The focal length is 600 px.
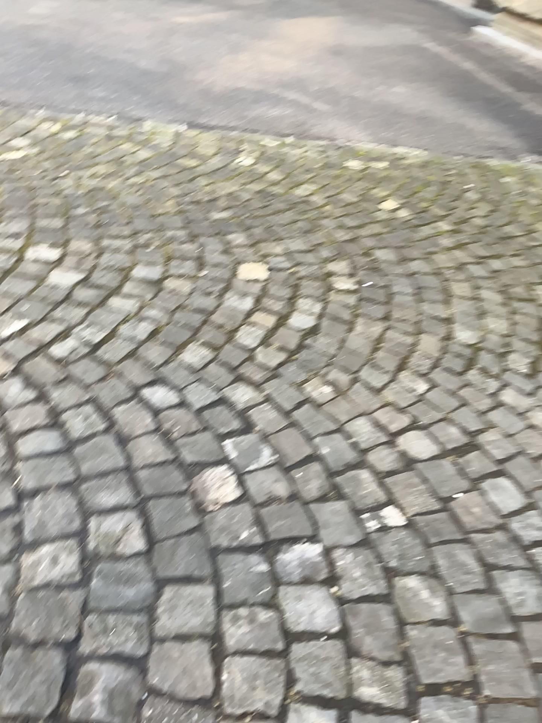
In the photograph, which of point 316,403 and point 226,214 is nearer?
point 316,403

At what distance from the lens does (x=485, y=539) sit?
127cm

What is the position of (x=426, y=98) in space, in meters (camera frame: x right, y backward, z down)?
(1.16, -4.44, -1.89)

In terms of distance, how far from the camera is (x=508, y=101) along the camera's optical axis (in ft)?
16.4

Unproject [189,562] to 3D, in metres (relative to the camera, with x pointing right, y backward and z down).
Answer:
(-0.15, -1.09, 0.38)

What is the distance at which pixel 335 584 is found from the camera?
1092 mm

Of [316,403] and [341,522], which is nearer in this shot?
[341,522]

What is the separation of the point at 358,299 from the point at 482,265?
0.65 m

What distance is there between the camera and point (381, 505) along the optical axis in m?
1.30

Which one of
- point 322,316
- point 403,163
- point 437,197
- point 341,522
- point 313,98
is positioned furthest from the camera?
point 313,98

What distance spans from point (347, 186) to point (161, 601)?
2231 millimetres

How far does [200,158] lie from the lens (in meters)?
2.82

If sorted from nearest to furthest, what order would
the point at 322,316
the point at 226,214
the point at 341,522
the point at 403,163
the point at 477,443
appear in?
the point at 341,522 < the point at 477,443 < the point at 322,316 < the point at 226,214 < the point at 403,163

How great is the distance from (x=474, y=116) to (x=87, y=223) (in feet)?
11.1

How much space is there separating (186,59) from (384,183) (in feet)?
7.13

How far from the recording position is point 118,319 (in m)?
1.68

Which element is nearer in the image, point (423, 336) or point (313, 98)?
point (423, 336)

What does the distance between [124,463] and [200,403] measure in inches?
10.6

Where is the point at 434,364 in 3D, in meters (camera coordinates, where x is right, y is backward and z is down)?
(0.48, -1.75, 0.03)

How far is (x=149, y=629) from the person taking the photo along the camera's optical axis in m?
0.98

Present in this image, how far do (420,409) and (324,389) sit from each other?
26 centimetres

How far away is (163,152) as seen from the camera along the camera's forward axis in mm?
2809

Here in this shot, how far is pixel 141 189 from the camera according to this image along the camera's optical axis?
7.95ft
